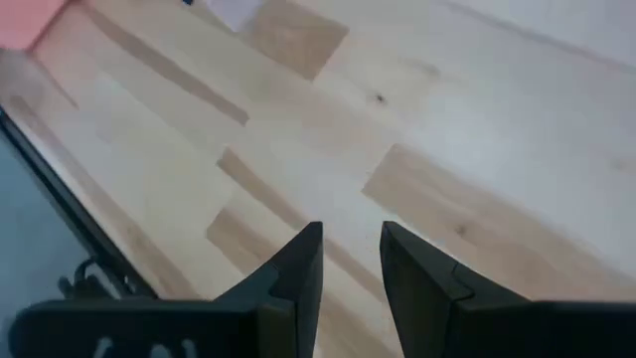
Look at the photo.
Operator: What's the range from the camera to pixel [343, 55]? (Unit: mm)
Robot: The depth is 222mm.
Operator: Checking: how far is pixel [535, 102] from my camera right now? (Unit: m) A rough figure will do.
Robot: Close to 0.18m.
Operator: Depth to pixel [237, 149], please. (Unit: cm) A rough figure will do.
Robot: Roughly 23cm.
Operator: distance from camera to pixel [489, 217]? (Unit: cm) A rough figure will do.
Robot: Depth: 17cm.
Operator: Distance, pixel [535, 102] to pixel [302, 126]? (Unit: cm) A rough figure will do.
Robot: I'd say 14cm.
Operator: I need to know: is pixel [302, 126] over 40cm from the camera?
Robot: no
